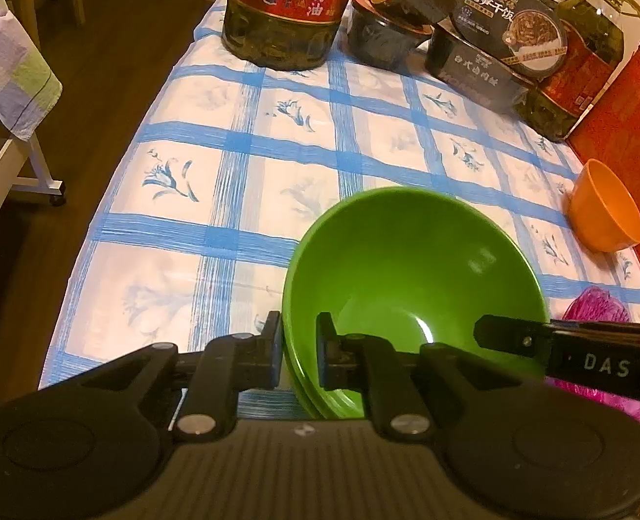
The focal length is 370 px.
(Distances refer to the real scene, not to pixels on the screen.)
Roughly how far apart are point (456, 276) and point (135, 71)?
1245mm

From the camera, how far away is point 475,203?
38.9 cm

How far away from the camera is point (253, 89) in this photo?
0.377 m

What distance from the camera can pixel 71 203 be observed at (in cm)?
74.7

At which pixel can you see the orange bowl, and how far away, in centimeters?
[604,209], 36.7 centimeters

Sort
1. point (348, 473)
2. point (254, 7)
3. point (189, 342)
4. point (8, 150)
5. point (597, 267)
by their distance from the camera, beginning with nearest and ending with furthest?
1. point (348, 473)
2. point (189, 342)
3. point (254, 7)
4. point (597, 267)
5. point (8, 150)

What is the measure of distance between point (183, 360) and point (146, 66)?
1.294 meters

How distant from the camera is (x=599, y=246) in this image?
410 millimetres

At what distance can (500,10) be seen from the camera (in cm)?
41.3

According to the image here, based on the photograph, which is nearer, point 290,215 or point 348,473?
point 348,473

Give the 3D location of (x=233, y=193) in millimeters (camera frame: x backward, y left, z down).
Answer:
(-299, 73, -55)

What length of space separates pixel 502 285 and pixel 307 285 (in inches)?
4.69

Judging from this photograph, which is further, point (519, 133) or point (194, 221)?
point (519, 133)

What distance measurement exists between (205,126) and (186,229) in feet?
0.407

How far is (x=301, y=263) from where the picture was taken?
6.65 inches

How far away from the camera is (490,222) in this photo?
200mm

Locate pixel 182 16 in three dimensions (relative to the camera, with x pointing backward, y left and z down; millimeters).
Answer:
(-1237, 588, -1042)

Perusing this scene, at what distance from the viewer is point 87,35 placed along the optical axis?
3.411 feet
